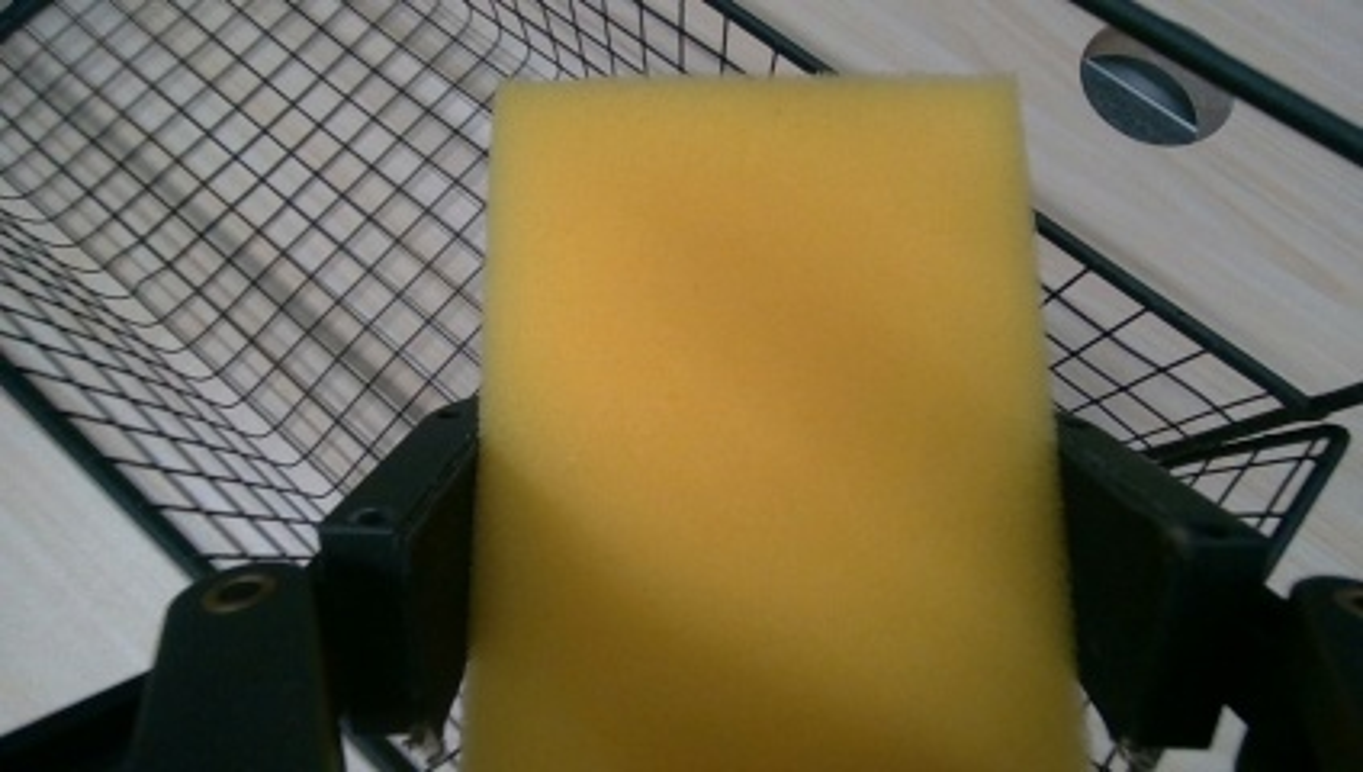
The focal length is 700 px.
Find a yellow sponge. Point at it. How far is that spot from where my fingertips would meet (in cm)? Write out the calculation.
Where the fingertips would meet: at (735, 439), depth ≈ 11.2 cm
Yellow sponge: at (757, 419), depth ≈ 8.2 cm
Ahead = object depth − fingertip depth = 8.2 − 11.2 = -3.0 cm
Right of the fingertips ≈ 0.0 cm
Down from the fingertips ≈ -0.4 cm
Straight-line distance = √(ahead² + right² + down²) = √((-3.0)² + 0.0² + (-0.4)²) = 3.0 cm
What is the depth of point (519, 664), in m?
0.08
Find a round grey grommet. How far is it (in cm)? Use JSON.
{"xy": [1155, 85], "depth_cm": 23.6}
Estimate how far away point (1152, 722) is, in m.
0.07
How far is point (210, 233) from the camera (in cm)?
22.1
